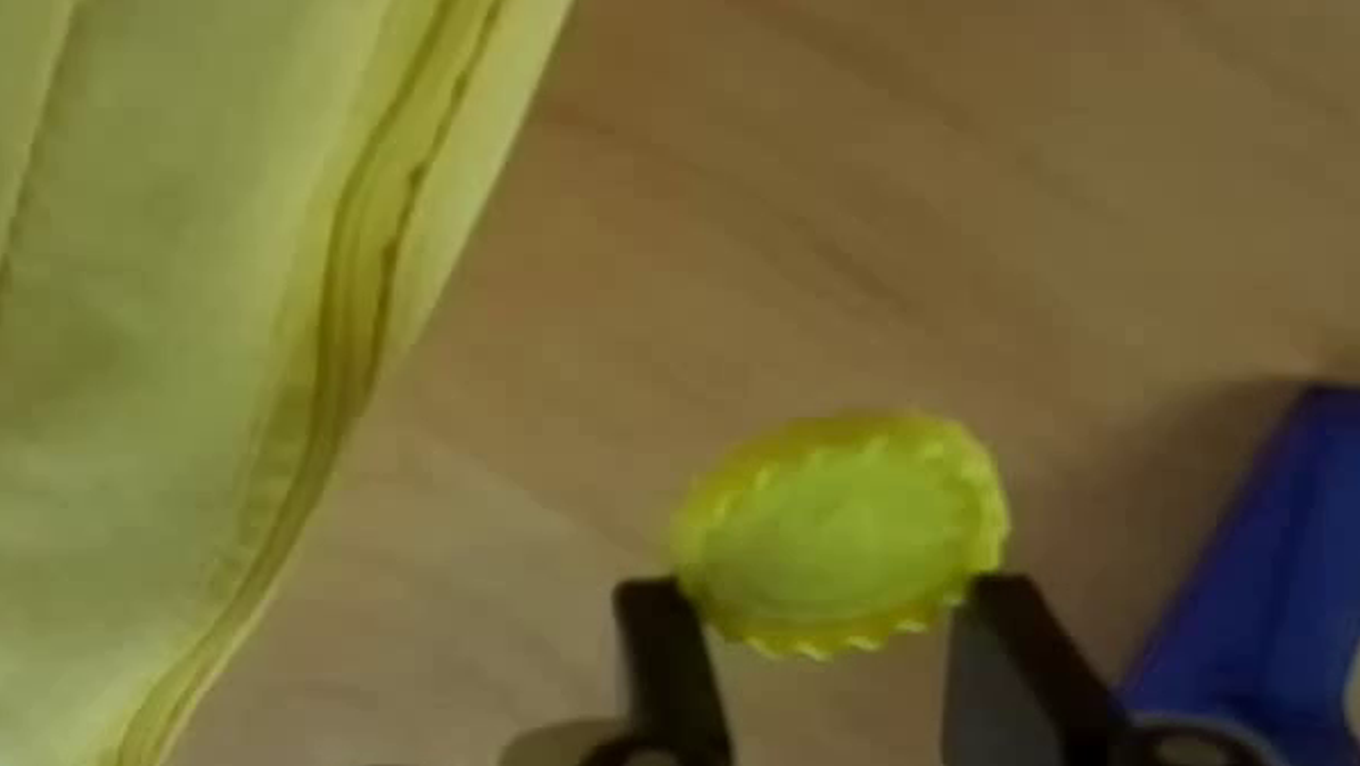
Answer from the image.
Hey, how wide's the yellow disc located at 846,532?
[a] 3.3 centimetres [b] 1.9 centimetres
[a] 3.3 centimetres
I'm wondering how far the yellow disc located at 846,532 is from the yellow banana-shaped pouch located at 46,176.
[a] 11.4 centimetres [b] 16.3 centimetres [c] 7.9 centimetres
[c] 7.9 centimetres
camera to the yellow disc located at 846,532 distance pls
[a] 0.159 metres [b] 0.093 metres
[a] 0.159 metres
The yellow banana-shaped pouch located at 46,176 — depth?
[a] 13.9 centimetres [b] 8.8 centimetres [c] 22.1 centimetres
[a] 13.9 centimetres
